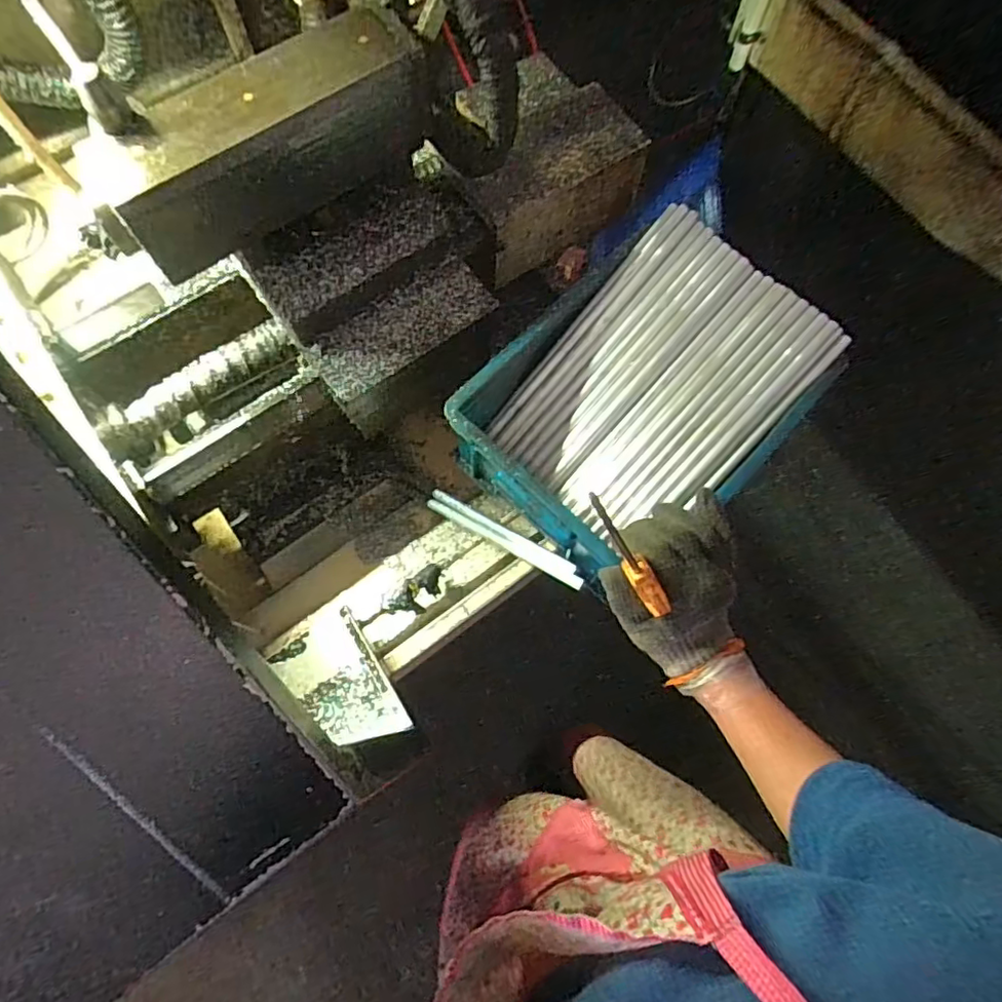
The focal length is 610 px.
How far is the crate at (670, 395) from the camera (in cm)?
63.1
